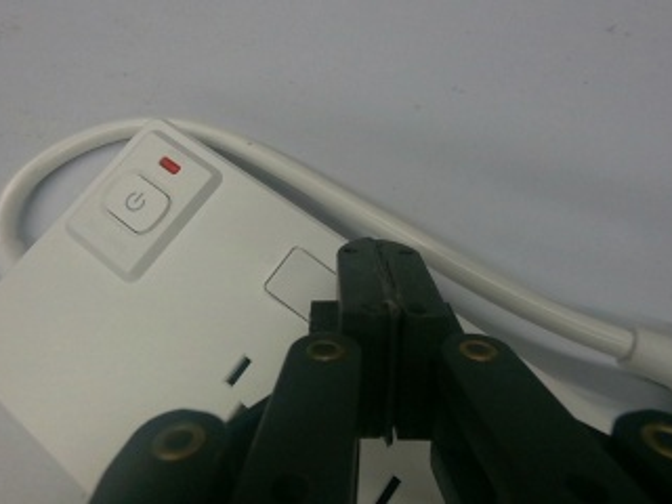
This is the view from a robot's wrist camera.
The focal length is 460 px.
Locate a blank square panel with one point. 301,278
Where in the image can you see a small red indicator? 169,164
Is the square button located at 137,200 less than 5 centimetres out from the lens? no
Point to the power strip. 150,347
